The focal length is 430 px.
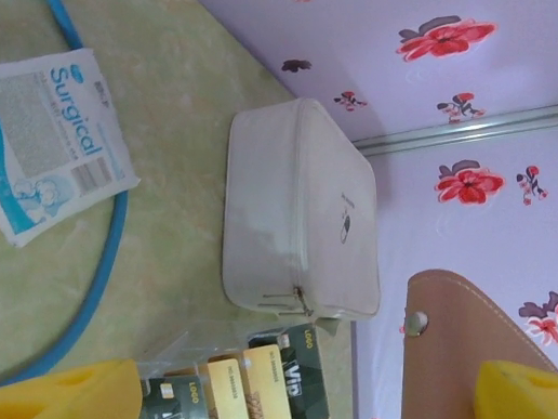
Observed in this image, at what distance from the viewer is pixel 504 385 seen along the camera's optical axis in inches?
3.03

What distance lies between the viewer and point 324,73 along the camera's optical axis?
2.009ft

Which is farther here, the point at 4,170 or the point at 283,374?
the point at 283,374

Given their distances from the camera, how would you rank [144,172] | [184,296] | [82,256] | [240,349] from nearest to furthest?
[82,256], [240,349], [144,172], [184,296]

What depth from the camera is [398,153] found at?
2.767 feet

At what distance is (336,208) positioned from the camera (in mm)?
480

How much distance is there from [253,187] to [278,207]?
38 mm

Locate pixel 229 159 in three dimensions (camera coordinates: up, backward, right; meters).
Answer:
(0.052, -0.453, -0.051)

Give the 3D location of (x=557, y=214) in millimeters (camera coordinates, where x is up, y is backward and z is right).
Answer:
(-9, -692, 473)

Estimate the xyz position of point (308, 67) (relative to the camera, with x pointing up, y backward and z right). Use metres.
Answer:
(0.199, -0.600, 0.042)

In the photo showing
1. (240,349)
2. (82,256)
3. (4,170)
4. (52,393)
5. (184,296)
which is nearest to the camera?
(52,393)

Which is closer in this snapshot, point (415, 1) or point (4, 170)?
point (4, 170)

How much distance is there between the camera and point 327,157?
46.2 centimetres

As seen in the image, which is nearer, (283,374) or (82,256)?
(82,256)

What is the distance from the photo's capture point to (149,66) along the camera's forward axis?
36.9 centimetres

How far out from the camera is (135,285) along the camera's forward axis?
32.9 centimetres

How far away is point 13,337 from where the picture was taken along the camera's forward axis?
245 mm

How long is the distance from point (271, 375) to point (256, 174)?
0.638 ft

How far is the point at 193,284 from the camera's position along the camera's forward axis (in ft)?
1.270

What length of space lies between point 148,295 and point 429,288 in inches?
10.71

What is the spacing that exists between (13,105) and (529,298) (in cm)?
75.2

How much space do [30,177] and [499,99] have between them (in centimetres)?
68.9

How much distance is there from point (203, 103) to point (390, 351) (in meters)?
0.580
